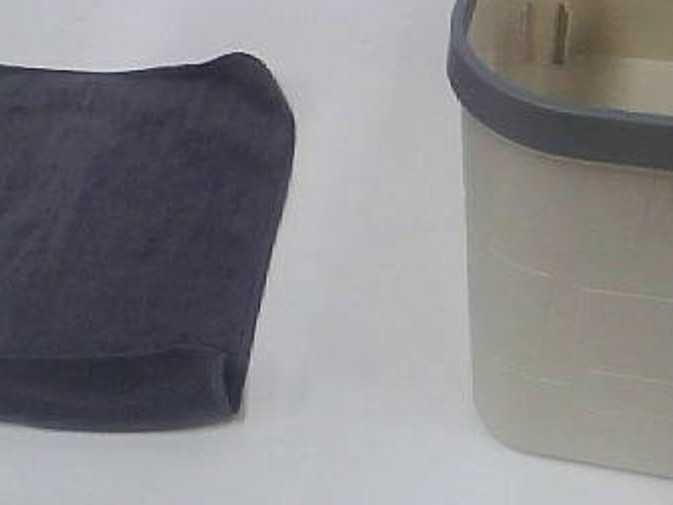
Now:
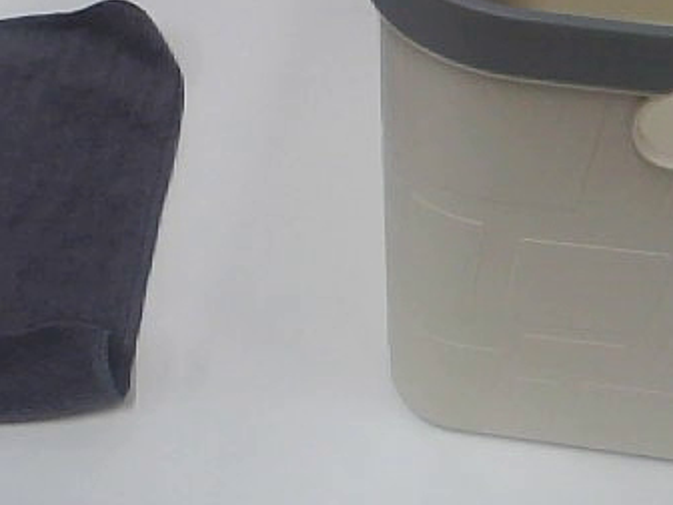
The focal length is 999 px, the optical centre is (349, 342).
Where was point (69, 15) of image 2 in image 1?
[196, 66]
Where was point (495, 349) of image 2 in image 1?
[565, 383]
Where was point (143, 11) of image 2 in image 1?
[261, 62]
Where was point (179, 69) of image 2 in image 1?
[292, 115]
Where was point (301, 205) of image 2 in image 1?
[398, 242]
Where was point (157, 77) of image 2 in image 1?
[272, 122]
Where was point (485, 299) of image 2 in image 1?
[554, 340]
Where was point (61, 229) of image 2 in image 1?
[185, 261]
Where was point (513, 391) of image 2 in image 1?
[582, 421]
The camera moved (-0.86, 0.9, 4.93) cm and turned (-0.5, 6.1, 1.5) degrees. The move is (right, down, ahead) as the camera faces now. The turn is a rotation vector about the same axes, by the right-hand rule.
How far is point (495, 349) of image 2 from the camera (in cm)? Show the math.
Same point in image 1: (565, 383)
Lens distortion: small
With the camera's turn undone = (565, 383) rotated by (0.5, -6.1, -1.5) degrees = (457, 369)
Shift in x = 457 - 495 = -38 px
Pixels from centre = 457 - 349 = 108 px
Depth = (focal length * move right - pixels from centre * move ahead) / shift = (999 * (-0.86) - 108 * 4.93) / (-38) = (-859.14 - 532.44) / (-38) = -1391.58 / (-38) = 36.6 cm
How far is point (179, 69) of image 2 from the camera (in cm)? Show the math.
Same point in image 1: (292, 115)
Lens distortion: small
With the camera's turn undone = (292, 115) rotated by (0.5, -6.1, -1.5) degrees = (178, 106)
Shift in y = 106 - 69 = 37 px
Pixels from centre = 106 - 342 = -236 px
Depth = (focal length * move down - pixels from centre * move ahead) / shift = (999 * 0.9 - (-236) * 4.93) / 37 = (899.1 - (-1163.48)) / 37 = 2062.58 / 37 = 55.7 cm
